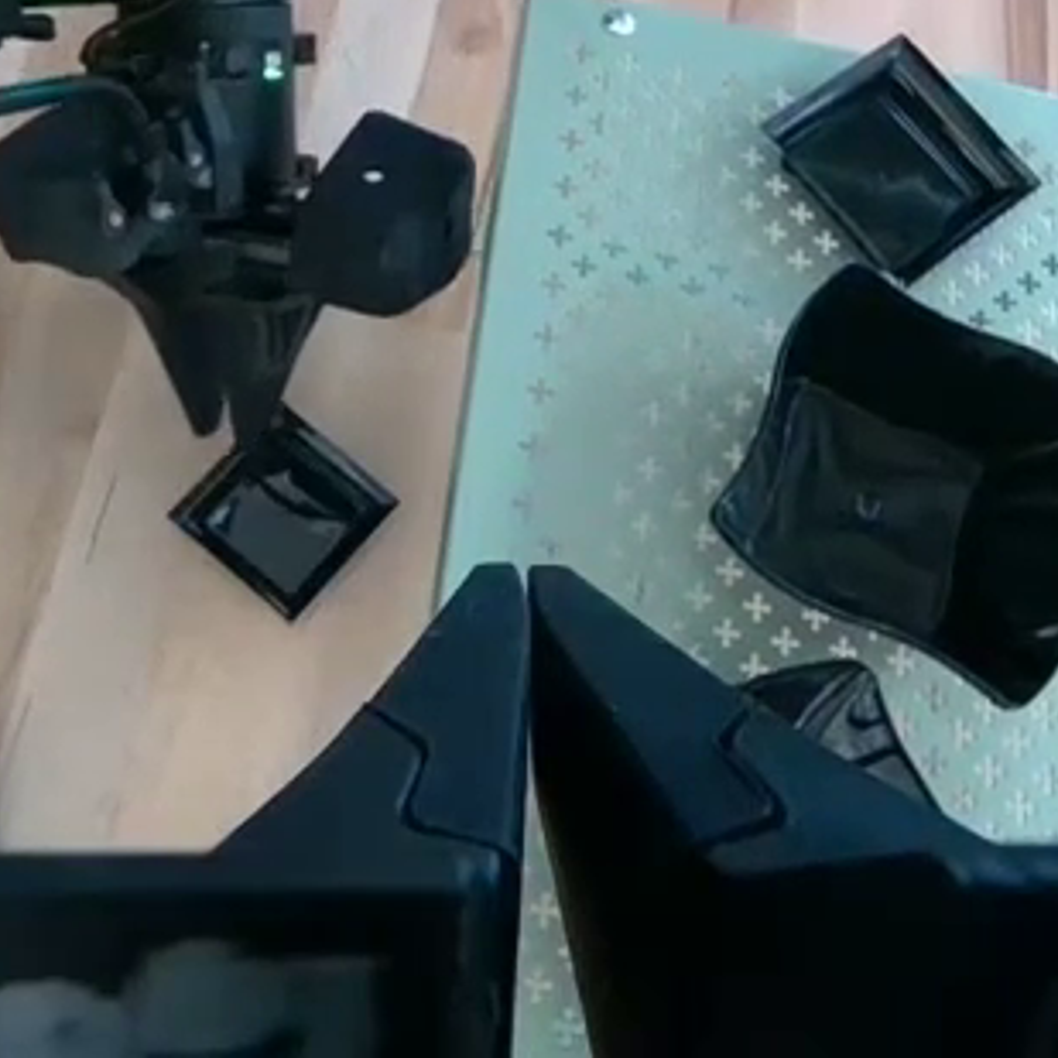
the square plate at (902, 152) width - 6.1 centimeters
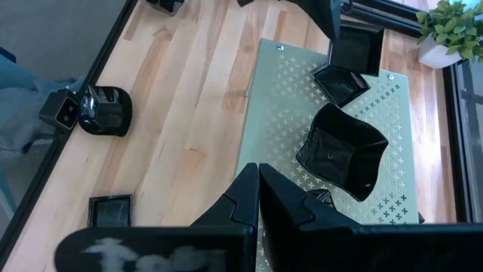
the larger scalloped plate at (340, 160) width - 8.4 centimeters
